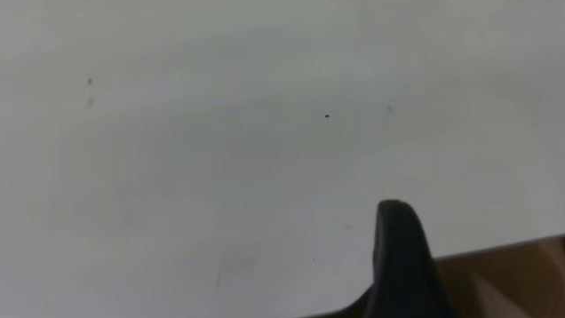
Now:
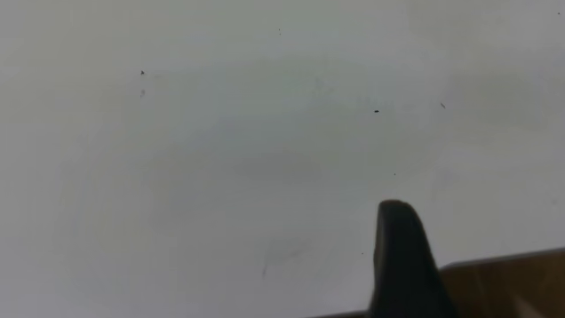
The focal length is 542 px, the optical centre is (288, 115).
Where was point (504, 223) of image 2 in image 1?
[449, 223]
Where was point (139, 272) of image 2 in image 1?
[93, 285]
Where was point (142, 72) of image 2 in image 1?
[88, 80]
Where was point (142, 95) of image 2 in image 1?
[91, 103]
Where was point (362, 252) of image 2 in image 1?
[314, 257]
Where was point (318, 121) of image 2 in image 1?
[270, 126]
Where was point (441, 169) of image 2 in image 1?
[390, 172]
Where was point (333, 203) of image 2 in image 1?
[286, 209]
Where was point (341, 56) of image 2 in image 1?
[293, 60]
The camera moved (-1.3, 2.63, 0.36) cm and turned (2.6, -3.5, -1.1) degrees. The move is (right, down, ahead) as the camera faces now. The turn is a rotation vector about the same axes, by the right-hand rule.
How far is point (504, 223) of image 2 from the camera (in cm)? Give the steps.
In image 1: (449, 223)
Lens distortion: small
Without the rotation = (449, 223) rotated by (-2.6, 3.5, 1.1) degrees = (485, 255)
Parallax in y = 255 − 223 = 32 px
Pixels from centre = 255 − 115 = 140 px
Depth = (focal length × move down − pixels from centre × move ahead) / parallax = (542 × 2.63 − 140 × 0.36) / 32 = (1425.46 − 50.4) / 32 = 1375.06 / 32 = 43.0 cm
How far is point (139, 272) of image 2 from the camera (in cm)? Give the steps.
In image 1: (93, 285)
Lens distortion: small
Without the rotation = (93, 285) rotated by (-2.6, 3.5, 1.1) degrees = (124, 305)
Parallax in y = 305 − 272 = 33 px
Pixels from centre = 305 − 115 = 190 px
Depth = (focal length × move down − pixels from centre × move ahead) / parallax = (542 × 2.63 − 190 × 0.36) / 33 = (1425.46 − 68.4) / 33 = 1357.06 / 33 = 41.1 cm
